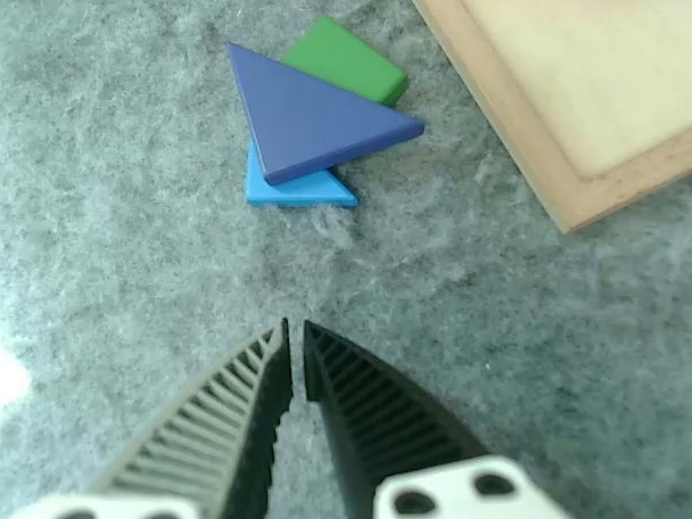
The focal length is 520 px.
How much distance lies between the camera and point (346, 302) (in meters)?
0.150

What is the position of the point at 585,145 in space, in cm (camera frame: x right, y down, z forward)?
(6.6, -3.2, 14.5)

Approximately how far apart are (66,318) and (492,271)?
131mm

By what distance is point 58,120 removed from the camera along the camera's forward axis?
0.179m

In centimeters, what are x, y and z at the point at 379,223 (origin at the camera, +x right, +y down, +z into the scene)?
(1.0, -1.1, 15.2)

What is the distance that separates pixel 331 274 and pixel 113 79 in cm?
10.6

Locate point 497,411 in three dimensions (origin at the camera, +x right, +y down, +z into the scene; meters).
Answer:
(0.040, 0.040, 0.141)

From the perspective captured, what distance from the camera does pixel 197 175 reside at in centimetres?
16.6

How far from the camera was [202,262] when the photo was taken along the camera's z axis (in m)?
0.160

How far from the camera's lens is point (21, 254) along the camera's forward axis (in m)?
0.169

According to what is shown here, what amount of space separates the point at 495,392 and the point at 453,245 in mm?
41

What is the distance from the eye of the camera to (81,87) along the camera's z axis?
0.591 ft

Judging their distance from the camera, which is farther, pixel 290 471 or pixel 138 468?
pixel 290 471

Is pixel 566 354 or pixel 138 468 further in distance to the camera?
pixel 566 354

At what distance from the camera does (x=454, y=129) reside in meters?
0.153

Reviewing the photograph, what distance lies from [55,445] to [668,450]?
172 millimetres

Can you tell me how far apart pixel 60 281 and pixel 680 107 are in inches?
7.53

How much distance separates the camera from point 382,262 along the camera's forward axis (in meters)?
0.150

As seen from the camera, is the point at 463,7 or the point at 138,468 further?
the point at 463,7

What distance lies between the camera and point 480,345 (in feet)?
0.471

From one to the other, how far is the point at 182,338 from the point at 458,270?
3.32 inches
